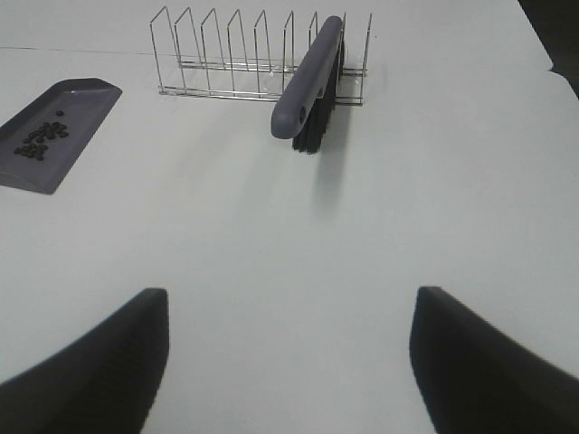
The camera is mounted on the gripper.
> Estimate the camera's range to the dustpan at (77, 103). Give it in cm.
The dustpan at (77, 103) sits about 64.6 centimeters away.
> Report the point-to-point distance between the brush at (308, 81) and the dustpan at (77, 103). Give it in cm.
Just about 36.9 centimeters.
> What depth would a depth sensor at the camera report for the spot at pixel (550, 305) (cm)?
Around 41.6 centimeters.
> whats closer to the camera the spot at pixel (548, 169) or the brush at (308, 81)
The brush at (308, 81) sits closer.
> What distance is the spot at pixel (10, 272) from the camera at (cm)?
Maybe 44.4 centimeters.
